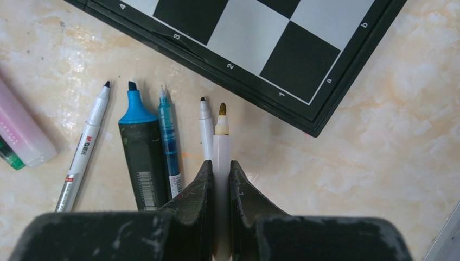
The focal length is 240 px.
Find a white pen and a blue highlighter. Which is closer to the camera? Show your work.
White pen: pixel (221, 141), depth ≈ 11.6 cm
Blue highlighter: pixel (138, 153), depth ≈ 16.2 cm
Comparison: 11.6 < 16.2
Closer: white pen
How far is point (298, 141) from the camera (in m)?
0.17
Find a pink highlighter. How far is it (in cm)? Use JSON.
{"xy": [21, 133], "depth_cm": 16.3}
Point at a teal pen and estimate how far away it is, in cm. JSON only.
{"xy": [168, 136], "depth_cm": 16.5}
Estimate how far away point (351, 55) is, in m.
0.14
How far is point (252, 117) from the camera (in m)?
0.17
